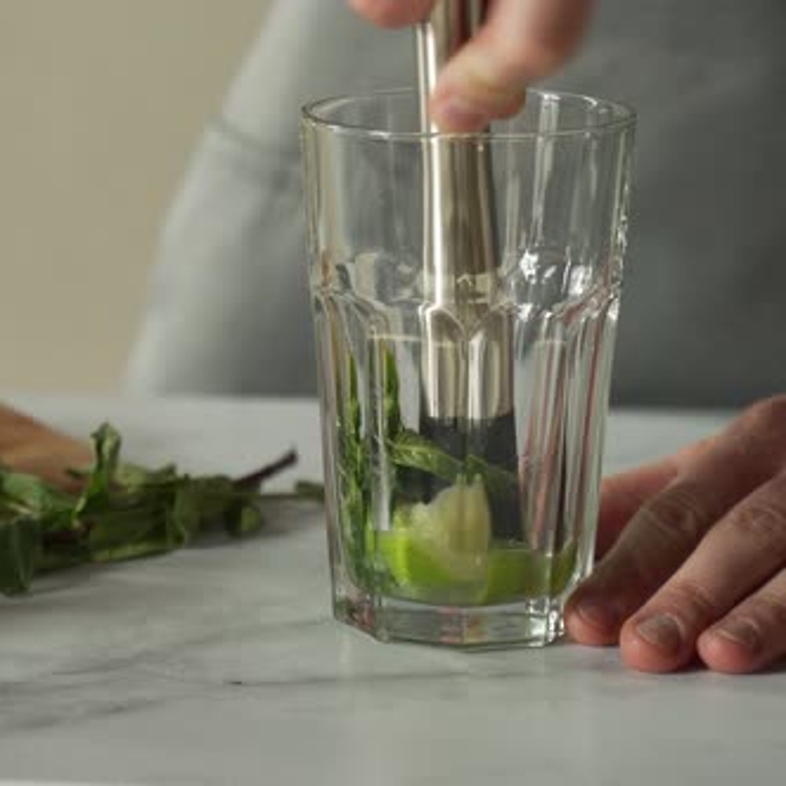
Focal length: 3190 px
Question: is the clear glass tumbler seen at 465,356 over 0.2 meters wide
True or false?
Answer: false

